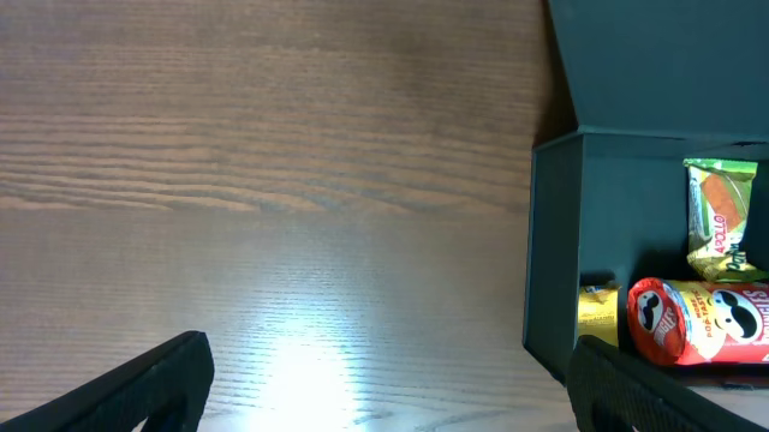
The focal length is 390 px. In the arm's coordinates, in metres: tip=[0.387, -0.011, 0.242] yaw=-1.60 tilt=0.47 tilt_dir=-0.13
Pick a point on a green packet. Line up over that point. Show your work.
Green packet: at (719, 178)
Going straight down, the gripper lands at: (371, 256)
Error right in the image: about 0.300 m
Error up in the image: about 0.072 m
Image right, in the arm's axes = (cos(yaw), sin(yaw)) = (cos(-1.60), sin(-1.60)) = (-0.029, -1.000)
Image up, in the arm's axes = (-sin(yaw), cos(yaw)) = (1.000, -0.029)
Move = error right * image right + error up * image up = 0.300 * (-0.029, -1.000) + 0.072 * (1.000, -0.029) = (0.063, -0.302) m
Target = tip + move = (0.387, -0.011) + (0.063, -0.302) = (0.450, -0.313) m
Distance to move = sqrt(0.063^2 + (-0.302)^2) = 0.309 m
Lined up before the move (within 0.02 m)? 0.309 >= 0.02, so no
